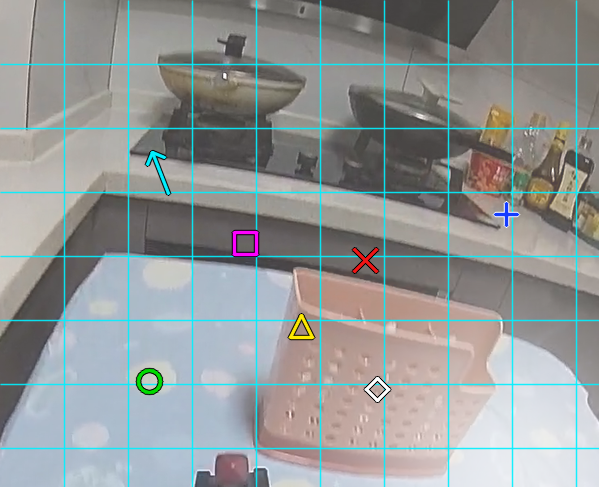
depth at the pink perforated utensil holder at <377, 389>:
14 inches
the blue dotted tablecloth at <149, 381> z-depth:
17 inches
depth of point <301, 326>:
13 inches
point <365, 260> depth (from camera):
36 inches
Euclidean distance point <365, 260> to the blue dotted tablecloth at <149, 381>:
22 inches
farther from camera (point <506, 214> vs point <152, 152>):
point <506, 214>
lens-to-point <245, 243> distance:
34 inches
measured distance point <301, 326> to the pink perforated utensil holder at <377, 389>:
3 inches
